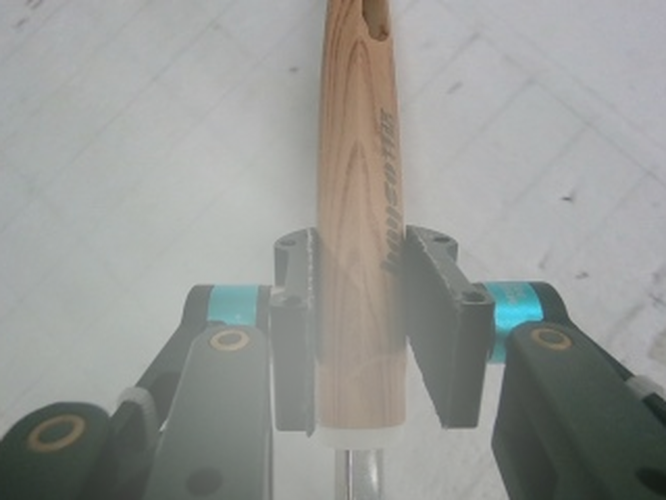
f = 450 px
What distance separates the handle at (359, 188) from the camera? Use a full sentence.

The depth of the handle at (359, 188) is 9.5 centimeters.

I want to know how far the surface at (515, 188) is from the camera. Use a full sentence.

The distance from the camera to the surface at (515, 188) comes out to 12.3 centimeters.

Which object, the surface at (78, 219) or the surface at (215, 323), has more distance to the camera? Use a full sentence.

Seen from the camera, of the surface at (78, 219) and the surface at (215, 323) the further one is the surface at (78, 219).

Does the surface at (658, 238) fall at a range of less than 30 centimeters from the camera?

yes

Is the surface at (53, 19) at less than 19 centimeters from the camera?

yes

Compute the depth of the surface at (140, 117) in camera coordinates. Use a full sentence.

The distance from the camera to the surface at (140, 117) is 12.9 centimeters.

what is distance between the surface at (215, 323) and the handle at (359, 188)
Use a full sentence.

Between the surface at (215, 323) and the handle at (359, 188), the distance is 4.0 centimeters.

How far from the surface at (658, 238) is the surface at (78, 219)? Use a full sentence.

The real-world distance between the surface at (78, 219) and the surface at (658, 238) is approximately 15.8 centimeters.

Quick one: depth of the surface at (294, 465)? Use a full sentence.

Relative to the camera, the surface at (294, 465) sits at a depth of 11.5 centimeters.

